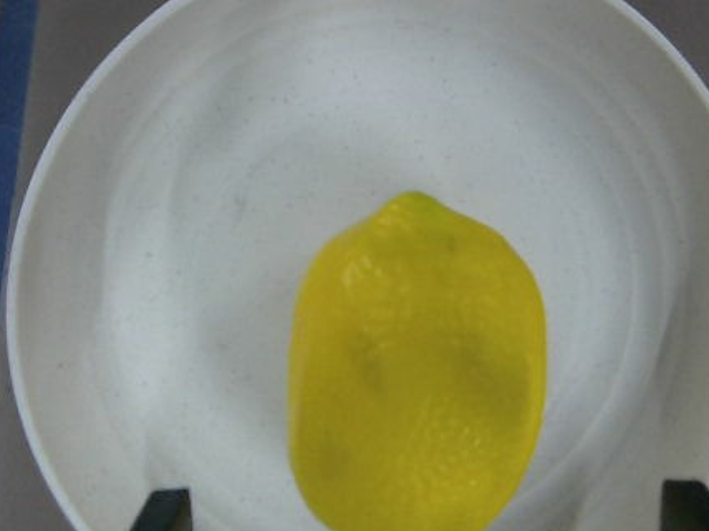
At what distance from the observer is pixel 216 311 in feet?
0.713

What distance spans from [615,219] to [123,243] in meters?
0.138

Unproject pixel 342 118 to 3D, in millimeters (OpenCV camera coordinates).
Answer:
(-3, -41, 211)

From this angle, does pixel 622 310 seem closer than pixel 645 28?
No

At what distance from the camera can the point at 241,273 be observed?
0.216 meters

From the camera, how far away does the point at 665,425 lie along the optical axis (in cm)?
22.4

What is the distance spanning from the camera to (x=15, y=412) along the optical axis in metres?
0.223

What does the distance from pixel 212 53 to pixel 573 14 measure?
0.309 ft

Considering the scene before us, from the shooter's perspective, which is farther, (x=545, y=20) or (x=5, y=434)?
(x=5, y=434)

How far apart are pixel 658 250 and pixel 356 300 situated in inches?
4.02

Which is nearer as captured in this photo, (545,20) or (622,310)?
(545,20)

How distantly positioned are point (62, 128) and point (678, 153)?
0.160m

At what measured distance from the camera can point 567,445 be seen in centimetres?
23.3

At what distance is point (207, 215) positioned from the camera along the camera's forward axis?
0.697ft

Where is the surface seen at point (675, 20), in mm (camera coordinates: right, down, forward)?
(92, -70, 216)

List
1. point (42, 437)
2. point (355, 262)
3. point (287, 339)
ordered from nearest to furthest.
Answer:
1. point (355, 262)
2. point (42, 437)
3. point (287, 339)

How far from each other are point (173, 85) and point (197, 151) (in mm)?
19

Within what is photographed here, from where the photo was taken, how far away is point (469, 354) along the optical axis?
16.4 cm

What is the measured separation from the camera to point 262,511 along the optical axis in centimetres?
22.8

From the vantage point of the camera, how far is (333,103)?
210 millimetres

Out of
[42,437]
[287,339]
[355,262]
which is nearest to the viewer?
[355,262]

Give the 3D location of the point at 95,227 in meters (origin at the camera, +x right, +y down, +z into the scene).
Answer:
(-0.069, -0.010, 0.205)

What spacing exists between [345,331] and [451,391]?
0.026 meters
